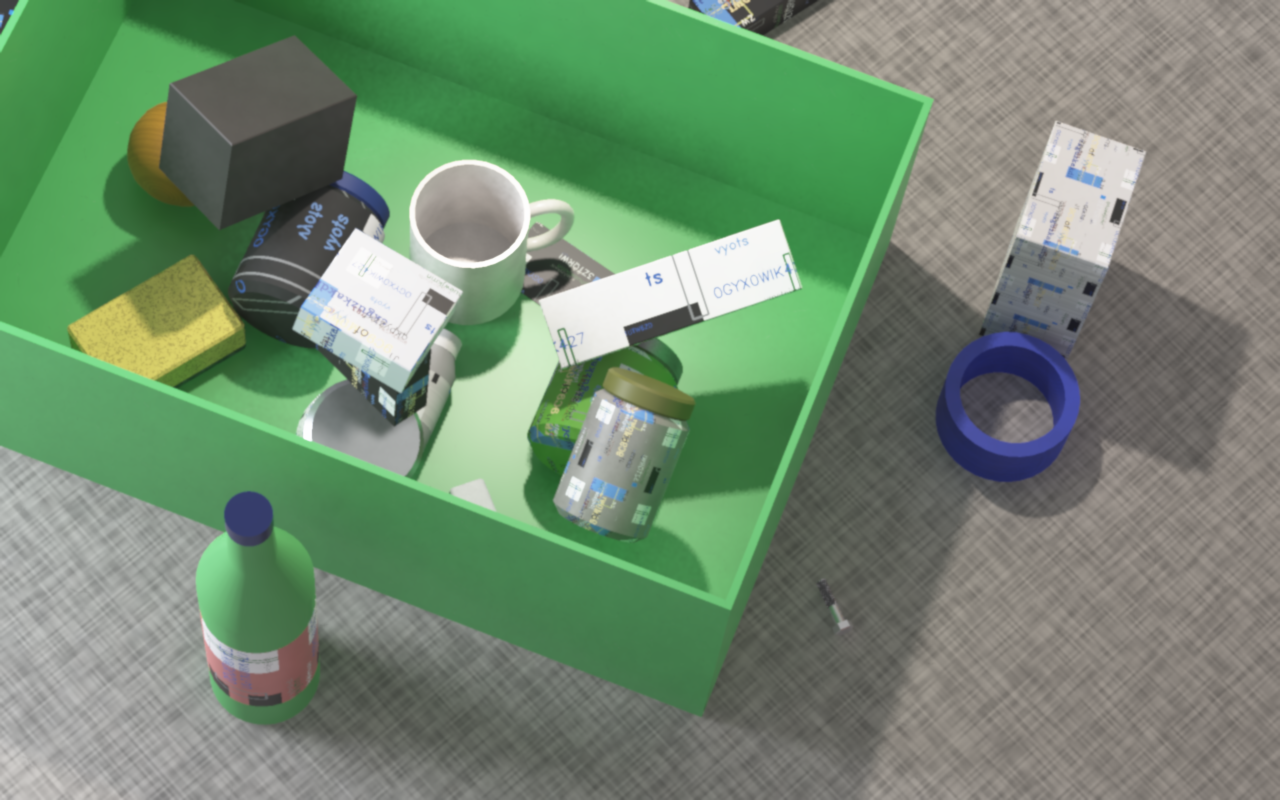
The Euclidean distance from the bottle @ (259, 615) to the box @ (670, 294) measures 1.2 feet.
The z-distance from the camera to the bottle @ (259, 615) is 7.1 feet.
The distance between the lens and the box @ (670, 294) is 7.6 feet.
The point at (270, 34) appears at a camera distance of 8.3 feet.
By my estimate, the point at (286, 509) is 7.5 feet from the camera.
